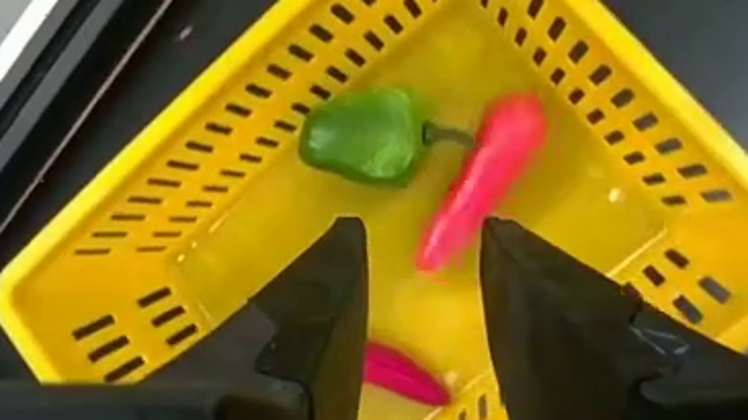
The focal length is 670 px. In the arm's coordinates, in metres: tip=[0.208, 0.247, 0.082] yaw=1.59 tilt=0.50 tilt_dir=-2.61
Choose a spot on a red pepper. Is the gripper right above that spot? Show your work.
Red pepper: pixel (511, 136)
Where the gripper would land: (470, 221)
Gap right in the picture ≈ 0.010 m
Gap up in the picture ≈ 0.022 m
Picture right, in the arm's axes = (cos(yaw), sin(yaw)) = (cos(1.59), sin(1.59)) = (-0.019, 1.000)
Picture up, in the arm's axes = (-sin(yaw), cos(yaw)) = (-1.000, -0.019)
Move = gap right × picture right + gap up × picture up = 0.010 × (-0.019, 1.000) + 0.022 × (-1.000, -0.019) = (-0.022, 0.010) m
New position = tip + move = (0.208, 0.247) + (-0.022, 0.010) = (0.186, 0.257) m
Length of the move = √((-0.022)² + 0.010²) = 0.024 m
Lined up (within 0.02 m)? 0.024 ≥ 0.02, so no
